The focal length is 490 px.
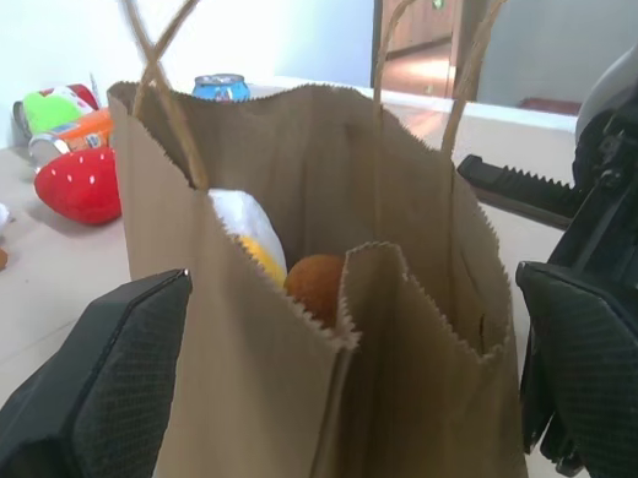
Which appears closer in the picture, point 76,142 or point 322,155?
point 322,155

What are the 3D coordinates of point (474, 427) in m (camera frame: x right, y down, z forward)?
(0.028, 0.034, 0.087)

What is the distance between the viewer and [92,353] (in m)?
0.064

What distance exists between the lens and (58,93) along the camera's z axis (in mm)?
582

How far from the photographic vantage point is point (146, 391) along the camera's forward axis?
7.3cm

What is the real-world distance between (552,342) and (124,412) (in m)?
0.072

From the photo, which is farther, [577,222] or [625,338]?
[577,222]

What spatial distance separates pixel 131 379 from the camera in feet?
0.226

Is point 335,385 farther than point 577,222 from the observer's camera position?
No

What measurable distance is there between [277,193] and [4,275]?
0.243 m

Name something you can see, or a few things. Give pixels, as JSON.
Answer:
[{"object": "brown plush toy", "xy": [317, 284]}]

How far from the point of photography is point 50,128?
0.545 m

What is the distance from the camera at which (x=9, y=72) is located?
60.1 cm

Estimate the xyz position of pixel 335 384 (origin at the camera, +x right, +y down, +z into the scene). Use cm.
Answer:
(0.3, 2.5, 8.2)

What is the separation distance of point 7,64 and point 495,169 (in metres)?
0.643

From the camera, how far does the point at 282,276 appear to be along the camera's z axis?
0.197 meters

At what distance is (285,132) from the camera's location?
24.6 cm

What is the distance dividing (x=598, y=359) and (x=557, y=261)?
5.3cm
